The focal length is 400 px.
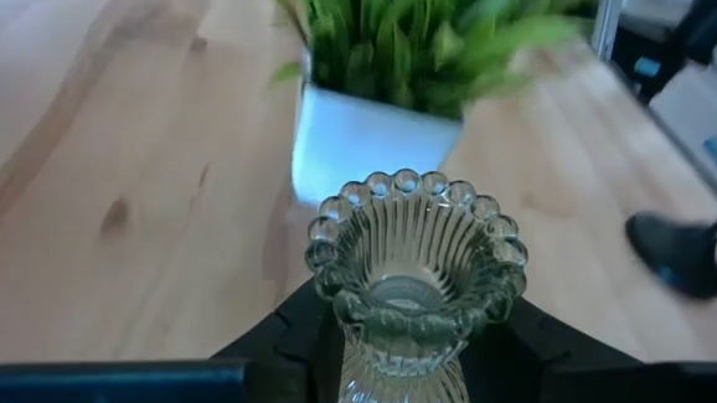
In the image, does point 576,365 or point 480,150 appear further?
point 480,150

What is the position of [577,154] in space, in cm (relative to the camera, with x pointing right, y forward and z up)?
(18.4, 33.5, 4.0)

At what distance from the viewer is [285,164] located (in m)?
0.219

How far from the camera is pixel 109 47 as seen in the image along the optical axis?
0.236 m

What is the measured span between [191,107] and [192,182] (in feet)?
0.188

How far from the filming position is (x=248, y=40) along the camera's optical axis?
289mm

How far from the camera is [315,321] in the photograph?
0.072 metres

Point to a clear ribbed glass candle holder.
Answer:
(413,262)

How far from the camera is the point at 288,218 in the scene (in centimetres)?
19.5

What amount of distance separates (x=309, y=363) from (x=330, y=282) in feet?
0.060

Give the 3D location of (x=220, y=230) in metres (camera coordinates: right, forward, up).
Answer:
(-0.062, 0.179, -0.013)

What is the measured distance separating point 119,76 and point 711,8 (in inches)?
33.05

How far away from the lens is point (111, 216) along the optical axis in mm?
167

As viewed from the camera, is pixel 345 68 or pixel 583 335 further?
pixel 345 68

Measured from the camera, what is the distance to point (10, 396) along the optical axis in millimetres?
36

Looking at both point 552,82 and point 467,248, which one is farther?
point 552,82

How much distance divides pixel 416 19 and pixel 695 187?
37.5cm

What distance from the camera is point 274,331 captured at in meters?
0.068
